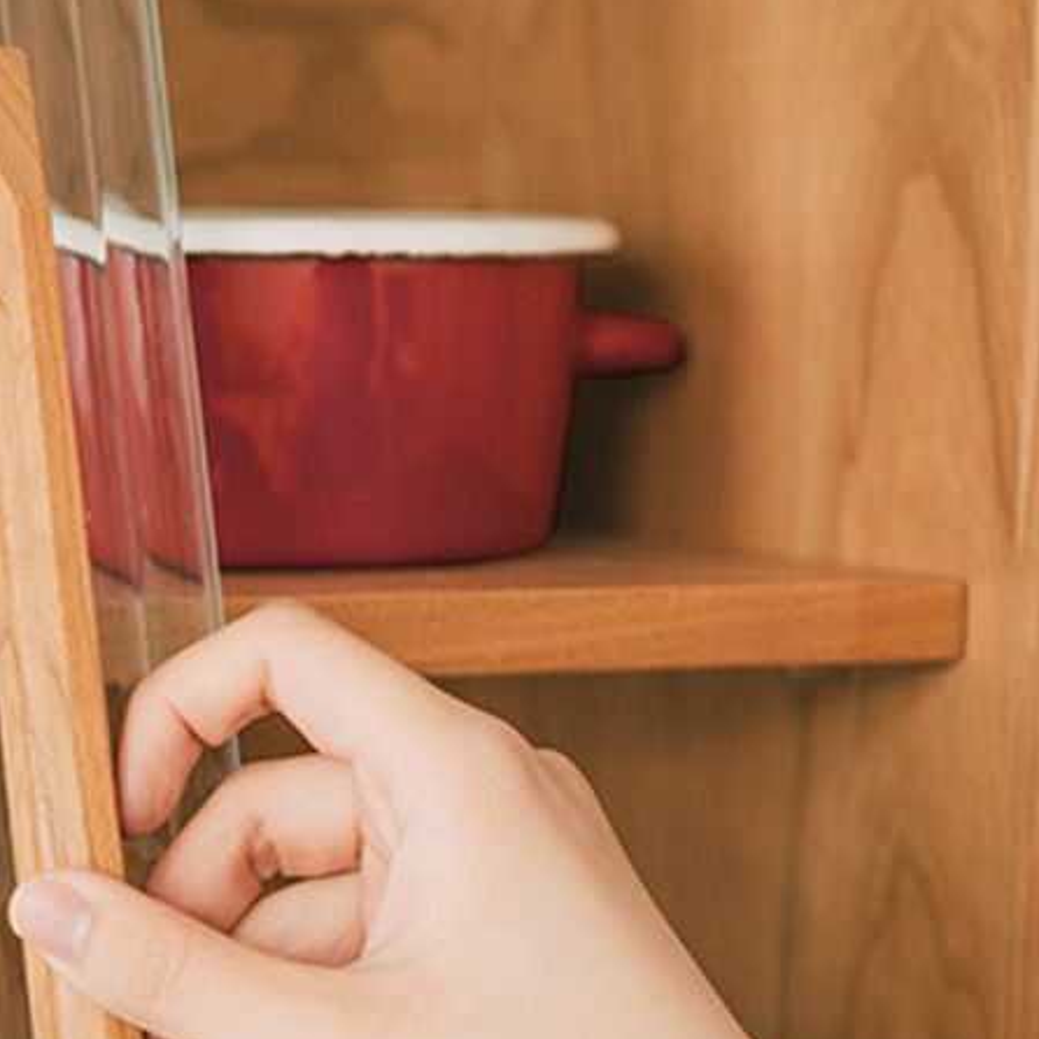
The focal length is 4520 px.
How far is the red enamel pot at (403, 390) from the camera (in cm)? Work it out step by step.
Opposite edges: (195, 359), (685, 359)
True span ≈ 9.4 cm
Apparent span = 685 − 195 = 490 px
Distance = focal length × true span / apparent span = 4520 × 9.4 / 490 = 86.7 cm
